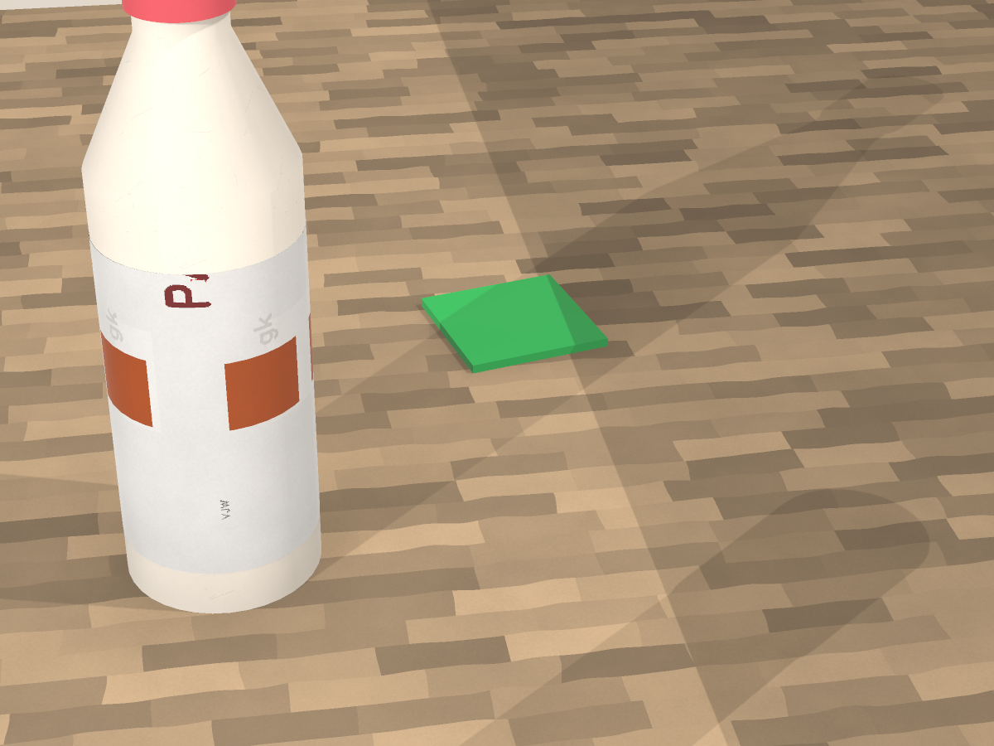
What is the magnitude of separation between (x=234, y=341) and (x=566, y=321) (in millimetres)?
218

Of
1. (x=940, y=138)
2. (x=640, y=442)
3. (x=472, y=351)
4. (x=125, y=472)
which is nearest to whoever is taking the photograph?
(x=125, y=472)

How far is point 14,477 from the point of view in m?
0.61

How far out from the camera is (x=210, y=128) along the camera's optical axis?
484 millimetres

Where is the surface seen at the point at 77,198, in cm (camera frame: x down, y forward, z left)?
(-7.5, 79.6, 18.2)

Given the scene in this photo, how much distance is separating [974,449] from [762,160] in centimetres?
24.0

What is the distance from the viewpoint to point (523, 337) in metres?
0.69

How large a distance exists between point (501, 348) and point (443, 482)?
85mm

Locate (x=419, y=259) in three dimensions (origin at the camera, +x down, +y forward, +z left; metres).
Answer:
(-0.046, 0.751, 0.032)

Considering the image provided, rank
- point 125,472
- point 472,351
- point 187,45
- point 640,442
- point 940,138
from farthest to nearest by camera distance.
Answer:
point 940,138 → point 472,351 → point 640,442 → point 125,472 → point 187,45

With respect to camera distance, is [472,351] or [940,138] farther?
[940,138]

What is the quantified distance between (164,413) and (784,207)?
362 mm

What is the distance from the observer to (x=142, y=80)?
1.583ft

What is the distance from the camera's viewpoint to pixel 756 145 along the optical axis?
33.51 inches

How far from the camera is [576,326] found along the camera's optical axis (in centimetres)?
69.8

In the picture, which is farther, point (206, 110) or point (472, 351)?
point (472, 351)

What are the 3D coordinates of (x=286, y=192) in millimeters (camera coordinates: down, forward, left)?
(-49, 500, 57)

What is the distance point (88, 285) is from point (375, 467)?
0.17m

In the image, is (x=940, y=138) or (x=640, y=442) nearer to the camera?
(x=640, y=442)

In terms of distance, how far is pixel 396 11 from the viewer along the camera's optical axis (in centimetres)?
99.7

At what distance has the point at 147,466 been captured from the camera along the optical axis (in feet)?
1.75

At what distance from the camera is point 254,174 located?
491 millimetres

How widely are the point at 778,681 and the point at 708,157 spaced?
0.36 meters
